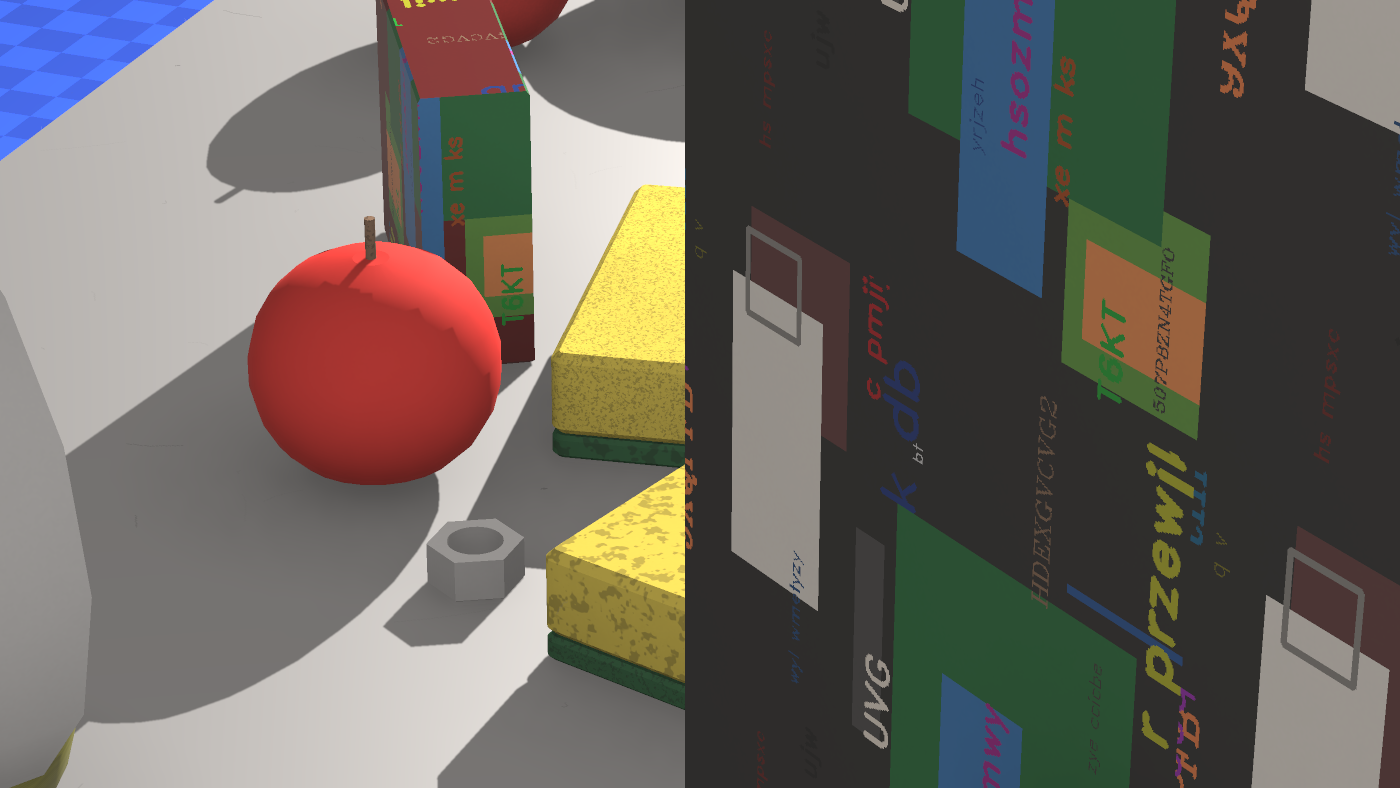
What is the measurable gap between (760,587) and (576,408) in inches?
10.95

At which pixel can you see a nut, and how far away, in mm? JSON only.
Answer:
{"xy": [475, 560], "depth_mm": 895}

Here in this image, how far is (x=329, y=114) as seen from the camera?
3.763 feet

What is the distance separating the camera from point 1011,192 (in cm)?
59.0

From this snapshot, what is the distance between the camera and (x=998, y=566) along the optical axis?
0.618 meters

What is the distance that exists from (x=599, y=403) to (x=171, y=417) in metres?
0.109

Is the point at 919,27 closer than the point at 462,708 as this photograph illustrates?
Yes

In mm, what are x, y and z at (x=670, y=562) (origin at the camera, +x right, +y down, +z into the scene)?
(-6, 36, 860)

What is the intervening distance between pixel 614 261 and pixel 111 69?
7.608ft

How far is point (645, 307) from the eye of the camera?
97.1 centimetres

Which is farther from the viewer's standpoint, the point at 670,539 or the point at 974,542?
the point at 670,539

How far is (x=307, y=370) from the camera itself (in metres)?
0.917

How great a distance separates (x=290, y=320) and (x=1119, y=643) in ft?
1.199

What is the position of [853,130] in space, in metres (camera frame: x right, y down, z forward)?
(0.024, -0.041, 0.620)

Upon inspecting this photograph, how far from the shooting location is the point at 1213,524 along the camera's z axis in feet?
1.871

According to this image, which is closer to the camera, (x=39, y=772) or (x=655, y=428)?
(x=39, y=772)

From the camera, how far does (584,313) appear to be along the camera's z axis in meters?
0.968

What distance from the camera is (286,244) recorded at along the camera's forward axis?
3.505ft
